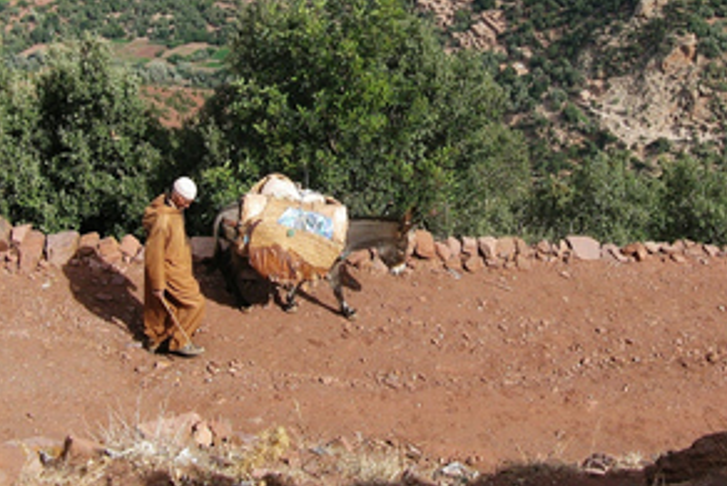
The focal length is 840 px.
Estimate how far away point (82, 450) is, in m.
5.535
